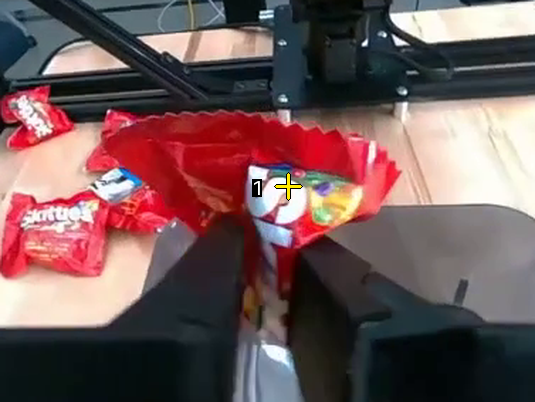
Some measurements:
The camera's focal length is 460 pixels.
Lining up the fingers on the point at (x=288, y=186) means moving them 0.1 in to the right and 0.7 in up.
